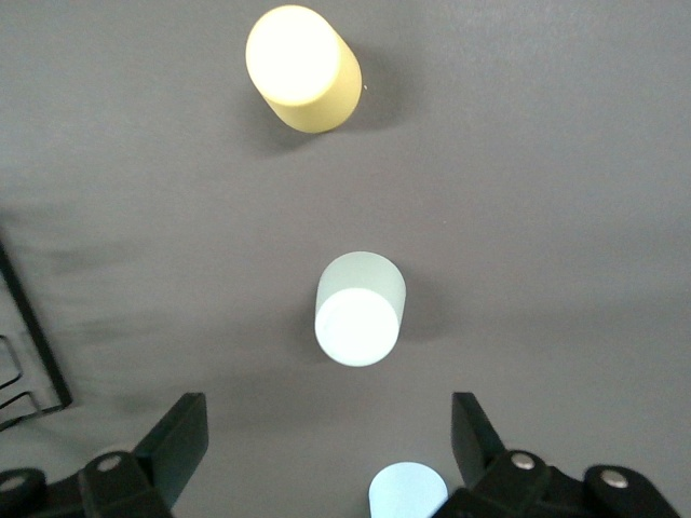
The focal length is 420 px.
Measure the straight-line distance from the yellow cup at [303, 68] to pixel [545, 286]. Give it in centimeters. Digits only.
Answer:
26.1
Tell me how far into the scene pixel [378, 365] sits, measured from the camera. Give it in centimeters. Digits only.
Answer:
37.7
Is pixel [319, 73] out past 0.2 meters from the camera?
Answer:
Yes.
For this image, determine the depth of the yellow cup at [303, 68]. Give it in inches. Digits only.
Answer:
9.8
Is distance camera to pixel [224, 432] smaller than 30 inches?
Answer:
Yes.
